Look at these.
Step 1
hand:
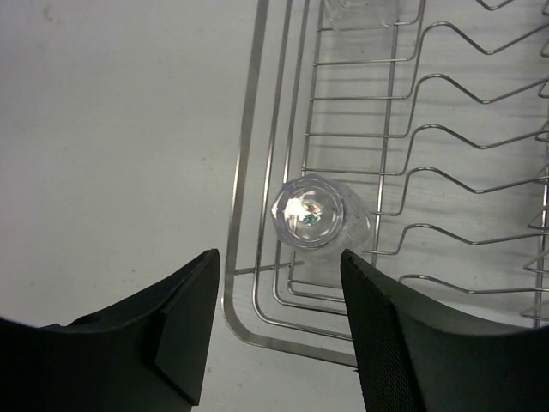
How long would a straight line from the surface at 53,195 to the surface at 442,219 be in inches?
16 in
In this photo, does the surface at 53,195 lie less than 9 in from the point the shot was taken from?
no
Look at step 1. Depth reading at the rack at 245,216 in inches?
12 in
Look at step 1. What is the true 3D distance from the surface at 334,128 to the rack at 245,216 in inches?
4 in
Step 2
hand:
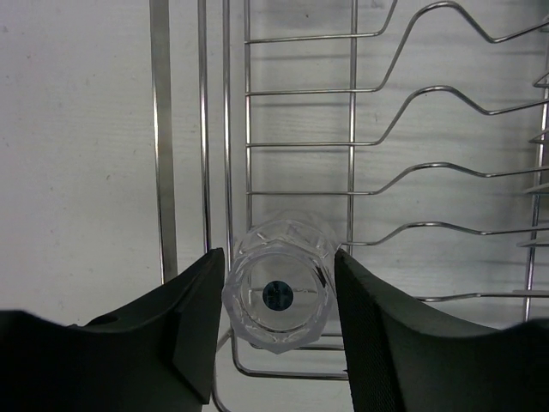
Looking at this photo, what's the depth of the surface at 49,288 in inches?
10 in
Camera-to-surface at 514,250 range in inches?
9 in
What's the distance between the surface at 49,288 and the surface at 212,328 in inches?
8 in
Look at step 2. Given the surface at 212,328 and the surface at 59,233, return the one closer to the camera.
the surface at 212,328
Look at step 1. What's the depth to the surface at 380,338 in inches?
4 in
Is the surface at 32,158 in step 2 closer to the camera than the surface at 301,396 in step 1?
yes
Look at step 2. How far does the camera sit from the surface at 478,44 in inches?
8 in
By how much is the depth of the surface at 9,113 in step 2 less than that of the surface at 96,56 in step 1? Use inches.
5 in
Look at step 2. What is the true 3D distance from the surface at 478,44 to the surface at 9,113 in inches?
13 in
